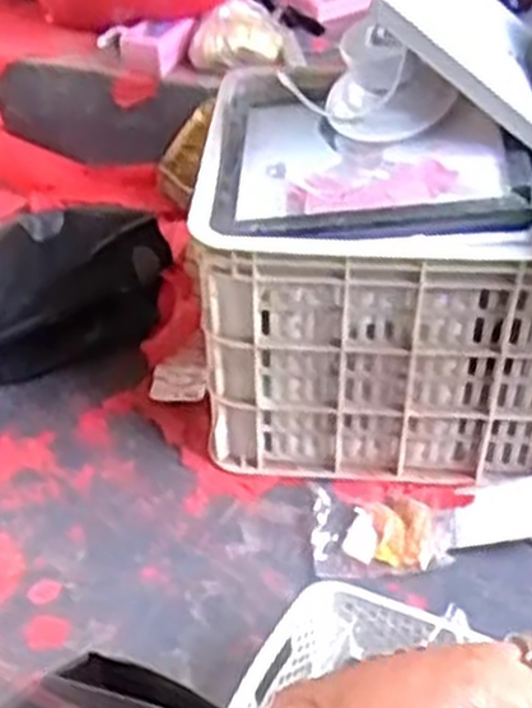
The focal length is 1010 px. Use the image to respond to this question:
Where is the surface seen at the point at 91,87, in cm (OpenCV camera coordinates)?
(-26.2, -39.6, 153.0)

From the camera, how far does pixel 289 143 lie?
1026mm

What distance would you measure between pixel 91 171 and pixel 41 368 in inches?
18.25

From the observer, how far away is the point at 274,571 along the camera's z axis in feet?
3.294

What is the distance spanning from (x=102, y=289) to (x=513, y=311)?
21.29 inches

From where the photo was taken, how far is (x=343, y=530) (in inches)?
40.28

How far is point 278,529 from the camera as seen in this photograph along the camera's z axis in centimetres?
104.1

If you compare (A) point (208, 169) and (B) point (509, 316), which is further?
(A) point (208, 169)

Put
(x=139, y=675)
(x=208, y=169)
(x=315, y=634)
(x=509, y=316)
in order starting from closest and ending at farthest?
(x=139, y=675)
(x=315, y=634)
(x=509, y=316)
(x=208, y=169)

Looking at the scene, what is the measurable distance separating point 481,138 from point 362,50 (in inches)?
5.69

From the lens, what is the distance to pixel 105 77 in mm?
1517

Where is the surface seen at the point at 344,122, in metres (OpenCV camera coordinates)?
(0.077, -0.229, 1.033)

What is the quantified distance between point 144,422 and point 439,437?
1.112ft

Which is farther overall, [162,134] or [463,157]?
[162,134]

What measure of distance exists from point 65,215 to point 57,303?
150 mm

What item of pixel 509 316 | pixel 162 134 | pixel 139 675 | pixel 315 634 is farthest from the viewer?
pixel 162 134

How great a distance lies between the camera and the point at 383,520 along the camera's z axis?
3.406 feet

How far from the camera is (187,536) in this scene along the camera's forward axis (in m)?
1.032

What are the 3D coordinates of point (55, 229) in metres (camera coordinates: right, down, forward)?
(-0.270, -0.158, 1.298)

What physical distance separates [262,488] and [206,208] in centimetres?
31.3

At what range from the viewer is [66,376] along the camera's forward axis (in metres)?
1.242

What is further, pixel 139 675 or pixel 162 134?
pixel 162 134

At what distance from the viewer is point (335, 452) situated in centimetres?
108.9
